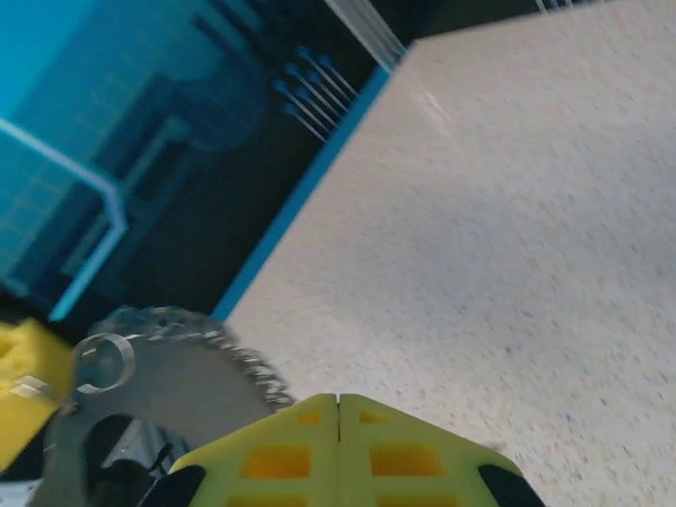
Query: Judging from the image, how far is pixel (657, 481) from pixel (216, 154), in meters?
Result: 0.692
Query: closer one? pixel (216, 154) / pixel (657, 481)
Result: pixel (657, 481)
Query: Between pixel (652, 437) and pixel (298, 209), how much farther out is the latter, in meters?
Result: 0.504
